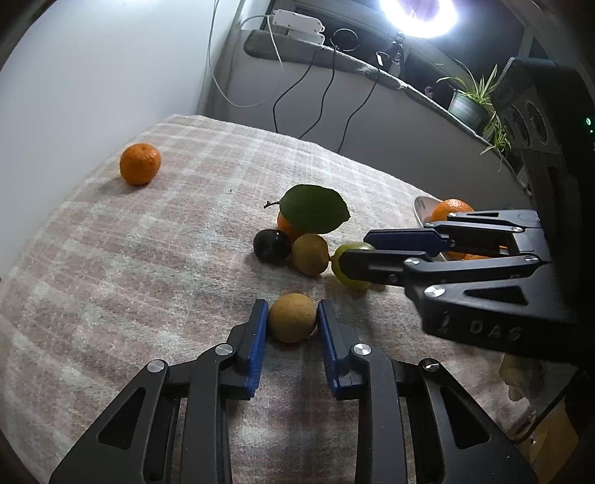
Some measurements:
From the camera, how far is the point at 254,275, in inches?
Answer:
approximately 5.5 in
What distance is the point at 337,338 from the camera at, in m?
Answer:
approximately 0.086 m
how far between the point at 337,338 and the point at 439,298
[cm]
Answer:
approximately 4.3 cm
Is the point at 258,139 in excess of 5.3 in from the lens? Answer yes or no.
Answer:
yes
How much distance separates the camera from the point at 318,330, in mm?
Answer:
approximately 117 mm
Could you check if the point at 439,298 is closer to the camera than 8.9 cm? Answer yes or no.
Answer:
yes
